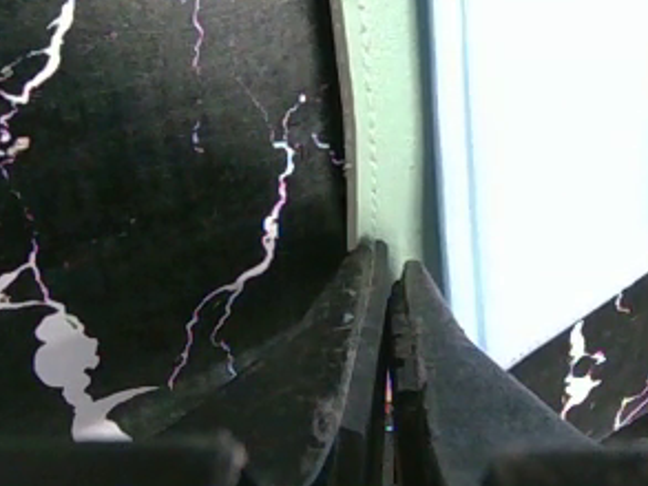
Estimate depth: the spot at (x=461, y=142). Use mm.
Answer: It's roughly 138 millimetres from the lens.
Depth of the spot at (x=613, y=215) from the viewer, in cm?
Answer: The spot at (x=613, y=215) sits about 16.5 centimetres away.
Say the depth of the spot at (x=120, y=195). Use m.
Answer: 0.124 metres or so.
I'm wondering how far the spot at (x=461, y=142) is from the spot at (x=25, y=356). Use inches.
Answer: The distance is about 2.6 inches.
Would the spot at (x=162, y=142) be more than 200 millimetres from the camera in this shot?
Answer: Nope.
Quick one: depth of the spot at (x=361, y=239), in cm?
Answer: About 14.6 centimetres.
